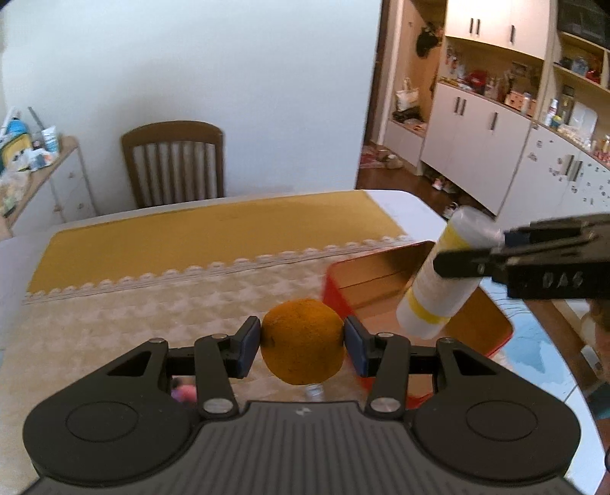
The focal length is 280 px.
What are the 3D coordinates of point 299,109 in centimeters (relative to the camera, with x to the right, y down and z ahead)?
(-1.3, -61.1, 110.0)

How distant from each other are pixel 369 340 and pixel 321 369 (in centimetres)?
4.5

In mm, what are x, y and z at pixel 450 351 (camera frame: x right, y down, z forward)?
(51, 34, 85)

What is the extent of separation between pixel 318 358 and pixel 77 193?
1157 millimetres

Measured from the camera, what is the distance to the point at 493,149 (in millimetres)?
1658

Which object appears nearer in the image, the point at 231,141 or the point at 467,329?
the point at 467,329

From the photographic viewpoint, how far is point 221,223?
47.3cm

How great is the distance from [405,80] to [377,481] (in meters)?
3.287

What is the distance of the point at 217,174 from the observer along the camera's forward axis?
982 millimetres

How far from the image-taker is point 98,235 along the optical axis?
1.396 feet

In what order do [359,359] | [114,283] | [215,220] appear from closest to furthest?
[359,359] → [114,283] → [215,220]

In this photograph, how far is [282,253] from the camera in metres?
0.427

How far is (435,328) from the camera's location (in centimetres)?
20.2

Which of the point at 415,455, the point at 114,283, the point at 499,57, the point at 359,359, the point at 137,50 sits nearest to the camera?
the point at 415,455

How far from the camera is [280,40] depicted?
0.876 m

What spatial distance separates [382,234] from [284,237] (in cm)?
17.2

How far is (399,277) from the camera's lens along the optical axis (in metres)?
0.396

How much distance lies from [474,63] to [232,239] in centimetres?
270.8

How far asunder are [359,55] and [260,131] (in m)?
0.558

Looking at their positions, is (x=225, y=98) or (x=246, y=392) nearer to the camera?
(x=246, y=392)

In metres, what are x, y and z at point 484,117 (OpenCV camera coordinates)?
(1.375, -1.033, 1.646)

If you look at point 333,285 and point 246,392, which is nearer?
point 246,392

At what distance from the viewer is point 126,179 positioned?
3.345ft
